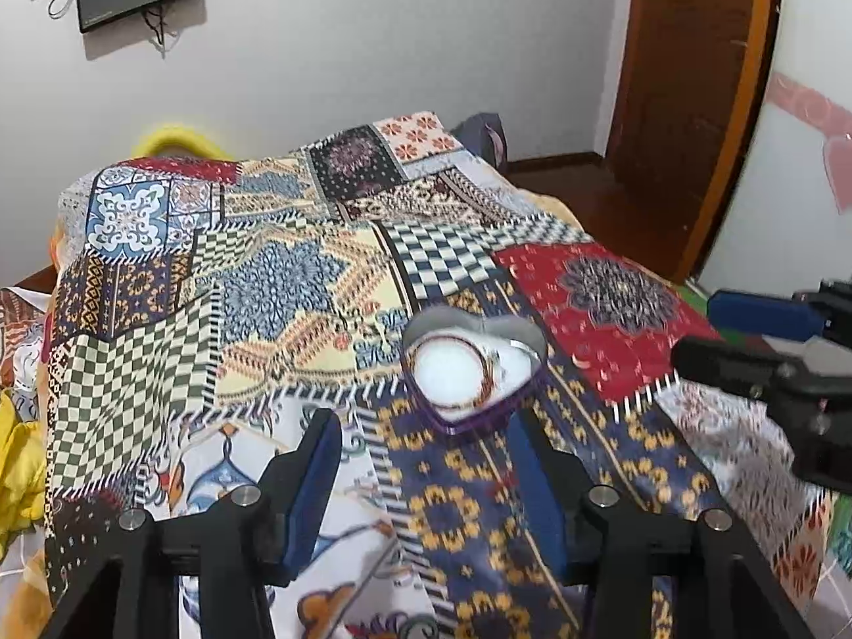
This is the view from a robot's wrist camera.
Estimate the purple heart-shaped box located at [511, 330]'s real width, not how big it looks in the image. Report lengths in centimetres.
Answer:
8.9 cm.
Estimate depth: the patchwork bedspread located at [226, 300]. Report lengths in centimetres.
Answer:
34.1 cm.
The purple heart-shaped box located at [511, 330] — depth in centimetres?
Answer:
28.7 cm.
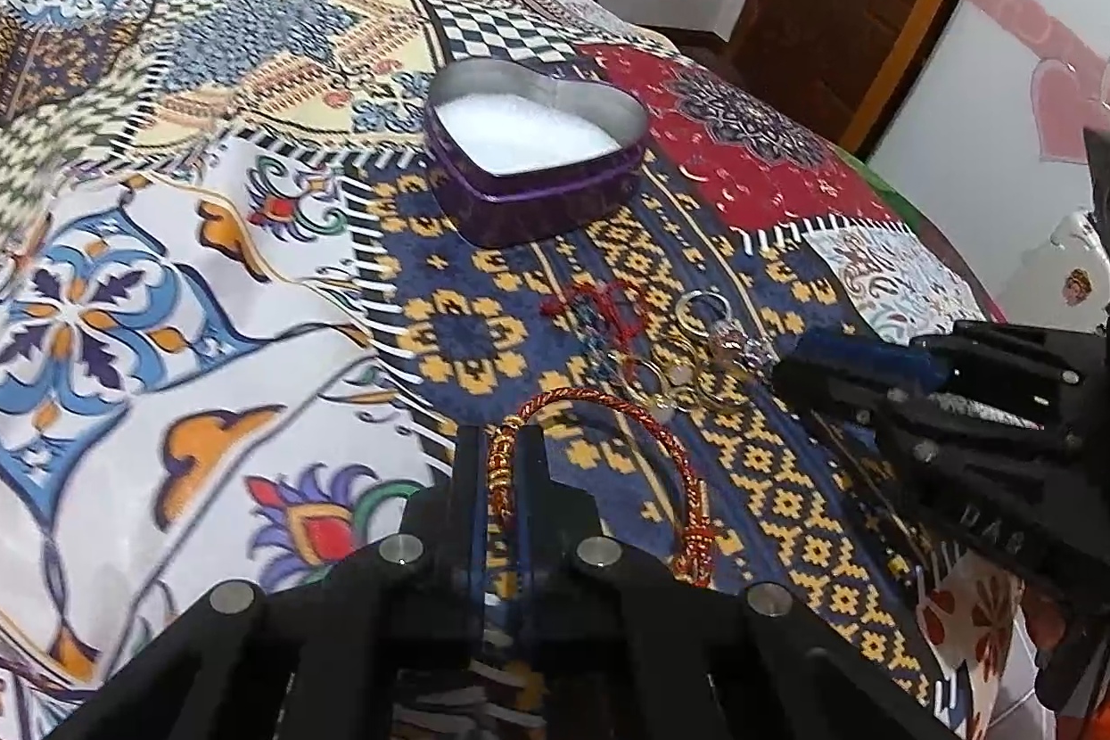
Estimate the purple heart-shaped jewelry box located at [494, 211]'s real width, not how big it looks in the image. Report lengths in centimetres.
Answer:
9.0 cm.
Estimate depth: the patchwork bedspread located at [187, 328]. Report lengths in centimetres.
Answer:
14.1 cm.
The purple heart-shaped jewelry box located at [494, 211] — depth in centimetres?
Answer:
19.9 cm.
